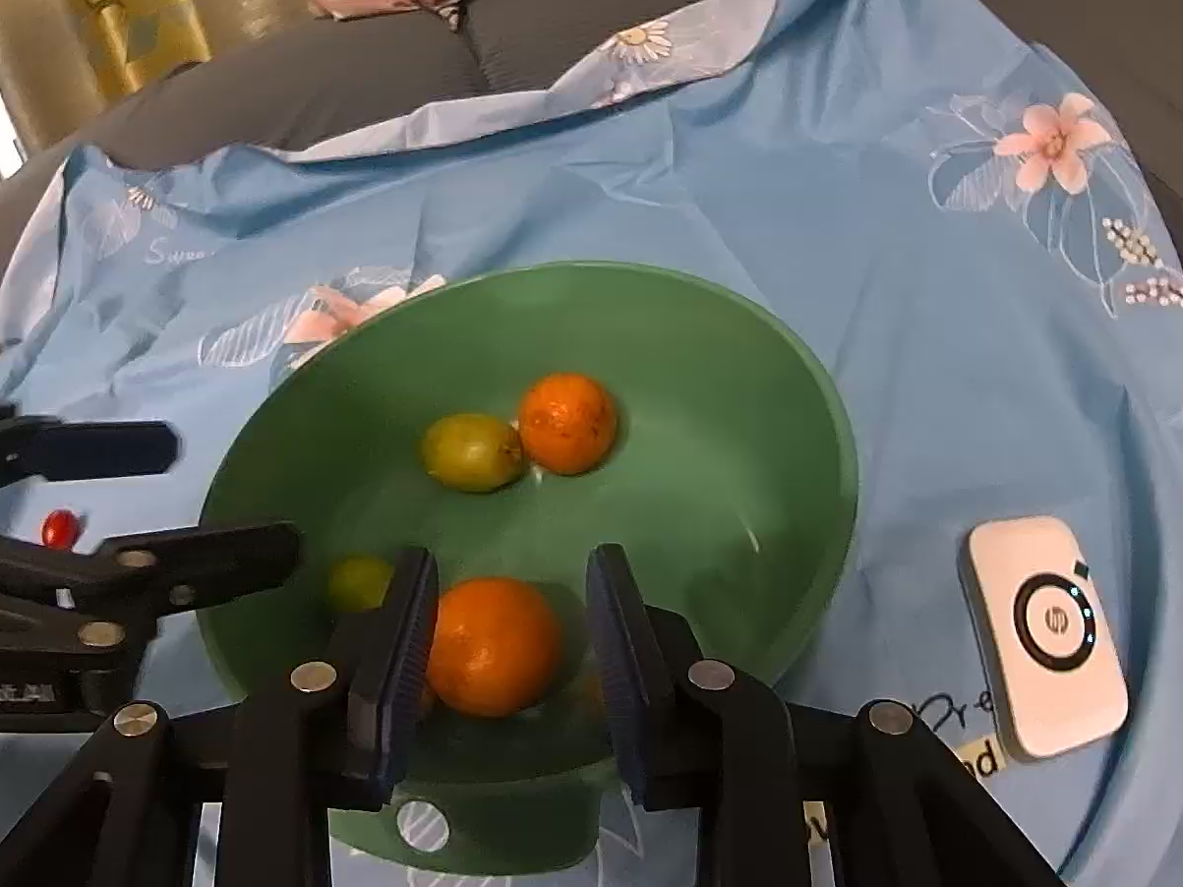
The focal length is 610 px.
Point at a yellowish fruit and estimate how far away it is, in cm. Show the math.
Position in the image: (468, 452)
Edge pixels: (420, 453), (523, 453)
Size in pixels = 523 - 420 = 103 px
Actual size: about 4.4 cm
Depth = focal length * actual size / size in pixels = 610 * 4.4 / 103 = 26.1 cm
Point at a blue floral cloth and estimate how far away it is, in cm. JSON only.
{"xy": [861, 155], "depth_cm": 44.0}
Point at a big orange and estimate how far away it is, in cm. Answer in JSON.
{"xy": [496, 639], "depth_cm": 16.6}
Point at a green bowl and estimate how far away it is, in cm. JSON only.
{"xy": [725, 488], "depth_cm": 22.2}
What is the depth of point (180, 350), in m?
0.373
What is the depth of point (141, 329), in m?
0.439
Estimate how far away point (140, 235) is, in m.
0.577
